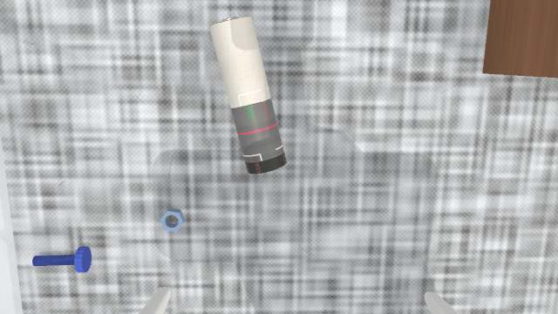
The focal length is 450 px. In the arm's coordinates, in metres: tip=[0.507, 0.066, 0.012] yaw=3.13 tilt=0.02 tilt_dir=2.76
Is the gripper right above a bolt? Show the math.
Bolt: at (78, 260)
Going straight down, the gripper lands at: (288, 223)
Gap right in the picture ≈ -0.097 m
Gap up in the picture ≈ -0.015 m
Picture right, in the arm's axes = (cos(yaw), sin(yaw)) = (cos(3.13), sin(3.13)) = (-1.000, 0.012)
Picture up, in the arm's axes = (-sin(yaw), cos(yaw)) = (-0.012, -1.000)
Move = gap right × picture right + gap up × picture up = -0.097 × (-1.000, 0.012) + (-0.015) × (-0.012, -1.000) = (0.097, 0.014) m
Goal = tip + move = (0.507, 0.066) + (0.097, 0.014) = (0.604, 0.080) m
Length of the move = √(0.097² + 0.014²) = 0.098 m
Lined up (within 0.02 m)? 0.098 ≥ 0.02, so no
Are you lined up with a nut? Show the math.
Nut: at (169, 225)
Going straight down, the gripper lands at: (288, 223)
Gap right in the picture ≈ -0.056 m
Gap up in the picture ≈ -0.001 m
Picture right, in the arm's axes = (cos(yaw), sin(yaw)) = (cos(3.13), sin(3.13)) = (-1.000, 0.012)
Picture up, in the arm's axes = (-sin(yaw), cos(yaw)) = (-0.012, -1.000)
Move = gap right × picture right + gap up × picture up = -0.056 × (-1.000, 0.012) + (-0.001) × (-0.012, -1.000) = (0.056, 0.000) m
Goal = tip + move = (0.507, 0.066) + (0.056, 0.000) = (0.563, 0.066) m
Length of the move = √(0.056² + 0.000²) = 0.056 m
Lined up (within 0.02 m)? 0.056 ≥ 0.02, so no
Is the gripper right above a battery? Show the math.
Battery: at (248, 93)
Going straight down, the gripper lands at: (288, 223)
Gap right in the picture ≈ -0.019 m
Gap up in the picture ≈ 0.063 m
Picture right, in the arm's axes = (cos(yaw), sin(yaw)) = (cos(3.13), sin(3.13)) = (-1.000, 0.012)
Picture up, in the arm's axes = (-sin(yaw), cos(yaw)) = (-0.012, -1.000)
Move = gap right × picture right + gap up × picture up = -0.019 × (-1.000, 0.012) + 0.063 × (-0.012, -1.000) = (0.018, -0.063) m
Goal = tip + move = (0.507, 0.066) + (0.018, -0.063) = (0.525, 0.003) m
Length of the move = √(0.018² + (-0.063)²) = 0.066 m
Lined up (within 0.02 m)? 0.066 ≥ 0.02, so no
